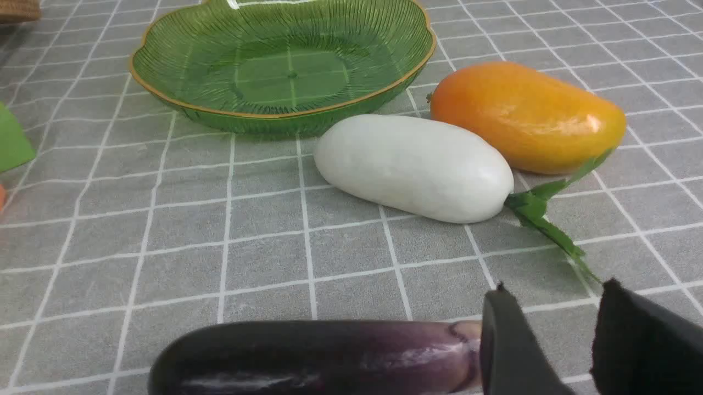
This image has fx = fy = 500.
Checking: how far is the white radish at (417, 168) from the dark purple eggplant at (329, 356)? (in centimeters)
roughly 12.6 centimeters

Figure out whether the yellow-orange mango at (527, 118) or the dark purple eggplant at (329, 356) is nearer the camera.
The dark purple eggplant, by the look of it.

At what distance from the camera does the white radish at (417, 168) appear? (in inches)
It's roughly 10.8 inches from the lens.

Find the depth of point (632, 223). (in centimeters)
29.2 centimeters, roughly.

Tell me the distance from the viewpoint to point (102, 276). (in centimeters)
About 28.0 centimeters.

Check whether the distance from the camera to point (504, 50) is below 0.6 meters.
Yep.

